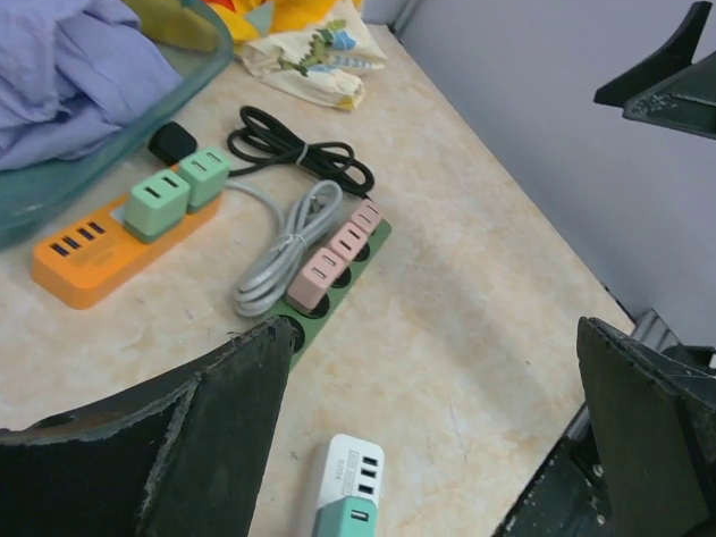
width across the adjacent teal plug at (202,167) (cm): 3.5
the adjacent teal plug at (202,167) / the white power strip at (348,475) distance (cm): 27.2
